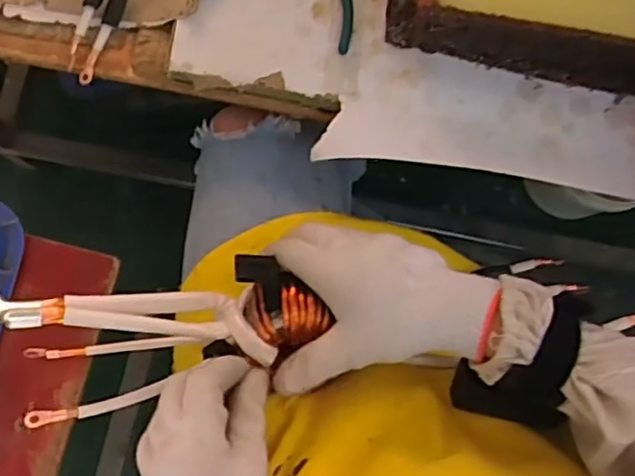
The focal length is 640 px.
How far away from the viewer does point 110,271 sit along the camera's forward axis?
0.58 m

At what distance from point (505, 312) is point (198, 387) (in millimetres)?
192

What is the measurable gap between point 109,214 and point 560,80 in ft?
3.41

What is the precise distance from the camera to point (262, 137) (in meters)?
0.57

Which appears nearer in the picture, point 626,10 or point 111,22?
point 626,10

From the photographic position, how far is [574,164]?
1.697ft

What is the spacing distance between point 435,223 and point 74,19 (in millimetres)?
833

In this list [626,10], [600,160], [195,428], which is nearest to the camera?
[195,428]

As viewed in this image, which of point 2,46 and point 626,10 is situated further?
point 2,46

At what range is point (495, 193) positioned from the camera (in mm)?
1437

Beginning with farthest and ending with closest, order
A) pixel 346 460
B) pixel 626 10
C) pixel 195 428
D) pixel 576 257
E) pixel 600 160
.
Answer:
1. pixel 576 257
2. pixel 600 160
3. pixel 626 10
4. pixel 346 460
5. pixel 195 428

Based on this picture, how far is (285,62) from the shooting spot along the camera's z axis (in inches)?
20.47

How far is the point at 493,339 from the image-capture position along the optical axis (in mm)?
378

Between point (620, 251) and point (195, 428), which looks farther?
point (620, 251)

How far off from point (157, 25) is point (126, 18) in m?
0.03

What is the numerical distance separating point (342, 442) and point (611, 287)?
119.1 centimetres

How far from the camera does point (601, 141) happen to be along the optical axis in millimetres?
531

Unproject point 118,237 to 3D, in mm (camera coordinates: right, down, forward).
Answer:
(-430, -3, 1358)

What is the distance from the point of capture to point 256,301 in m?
0.45

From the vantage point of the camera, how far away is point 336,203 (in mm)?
594

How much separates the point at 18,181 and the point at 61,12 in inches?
33.23

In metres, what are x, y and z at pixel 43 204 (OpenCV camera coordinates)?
(-0.570, -0.070, 1.297)

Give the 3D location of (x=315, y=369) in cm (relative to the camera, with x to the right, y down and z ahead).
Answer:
(-0.2, 8.5, 41.9)
